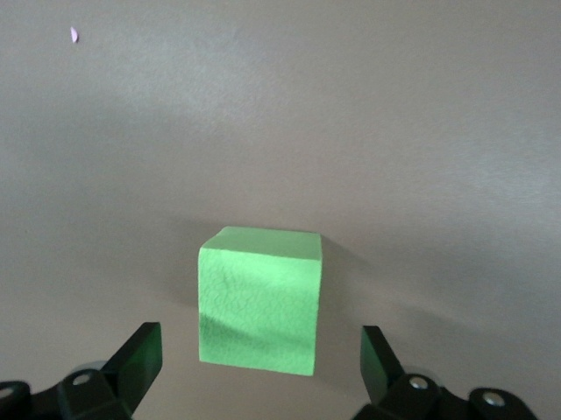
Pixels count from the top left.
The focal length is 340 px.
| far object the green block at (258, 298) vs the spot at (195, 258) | The spot at (195, 258). |
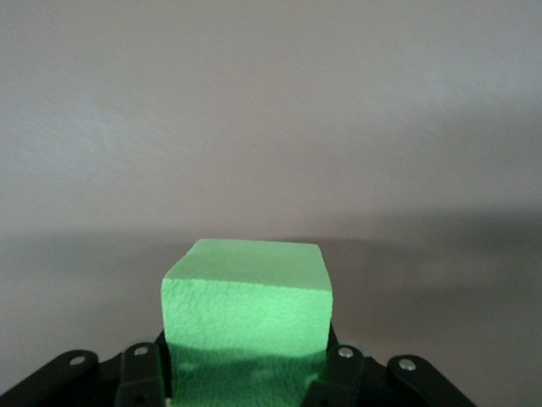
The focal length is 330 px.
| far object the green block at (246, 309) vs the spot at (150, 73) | The spot at (150, 73). |
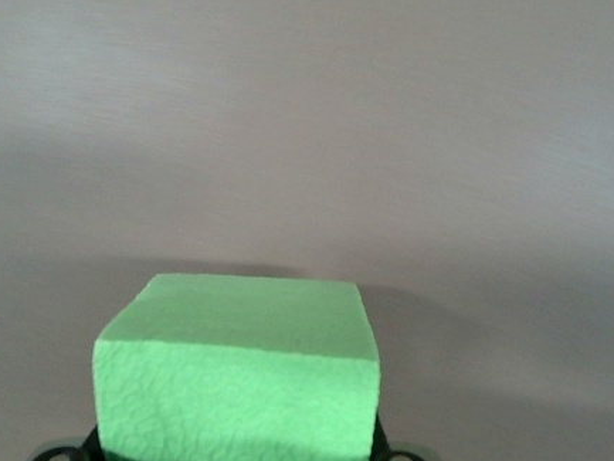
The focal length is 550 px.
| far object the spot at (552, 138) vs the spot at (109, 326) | The spot at (552, 138). |
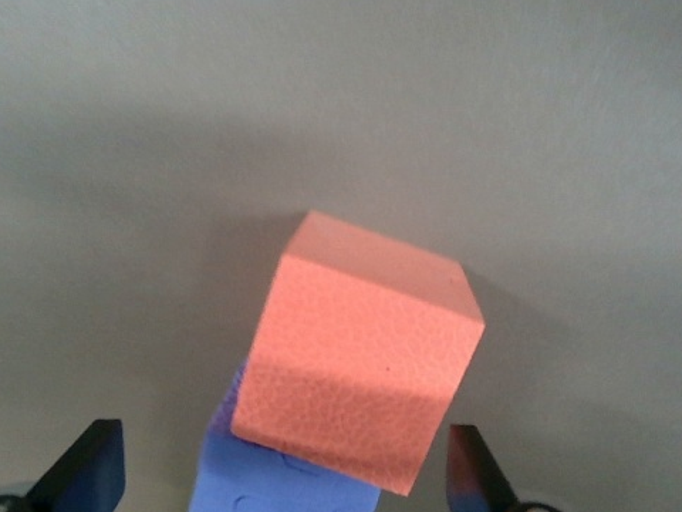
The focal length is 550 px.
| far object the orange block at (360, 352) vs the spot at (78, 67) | The spot at (78, 67). |
